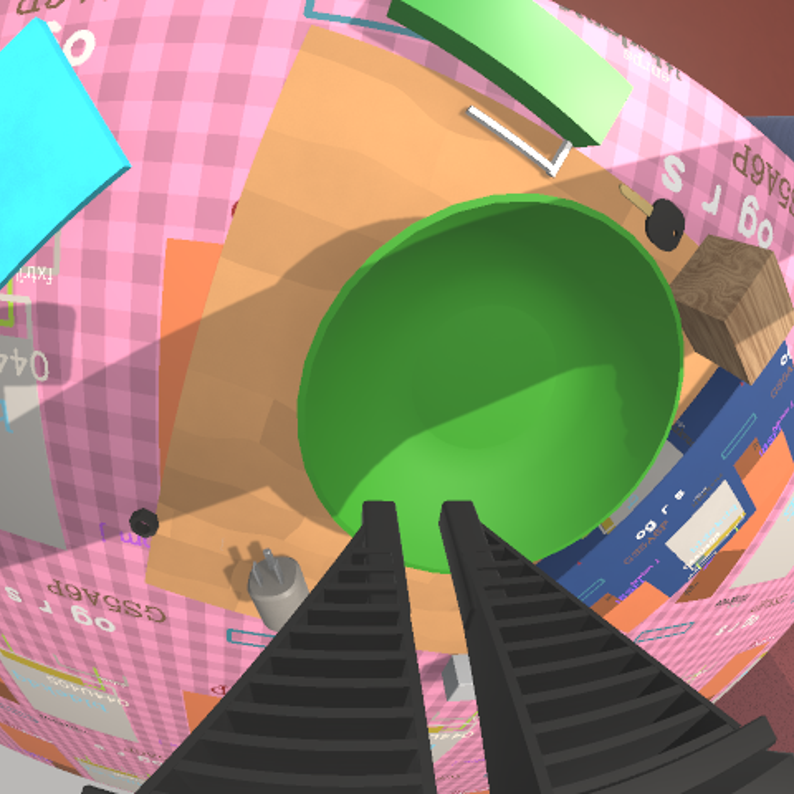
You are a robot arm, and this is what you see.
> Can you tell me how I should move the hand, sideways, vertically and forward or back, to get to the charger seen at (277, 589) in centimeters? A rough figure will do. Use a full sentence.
Travel 5 cm to the left, 13 cm down and 9 cm forward.
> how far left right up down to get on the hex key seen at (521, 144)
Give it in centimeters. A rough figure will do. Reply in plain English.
6 cm to the right and 10 cm up in the gripper's own frame.
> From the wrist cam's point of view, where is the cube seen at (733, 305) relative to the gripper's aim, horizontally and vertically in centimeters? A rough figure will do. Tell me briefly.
Go 17 cm to the right and 4 cm up.
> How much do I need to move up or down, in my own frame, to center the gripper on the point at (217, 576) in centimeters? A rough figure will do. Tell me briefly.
Moving 16 cm down aligns it.
